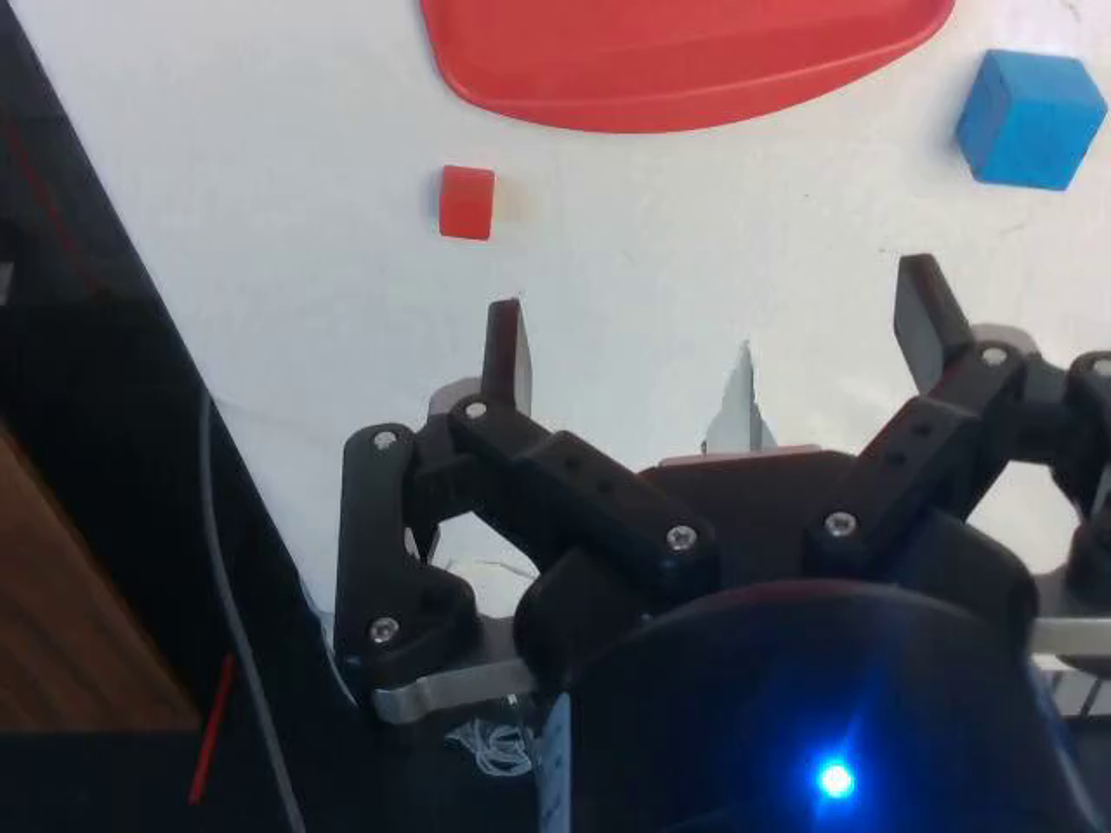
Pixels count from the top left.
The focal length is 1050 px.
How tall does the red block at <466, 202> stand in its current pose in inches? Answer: 1.2 inches
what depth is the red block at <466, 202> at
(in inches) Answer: 23.1 inches
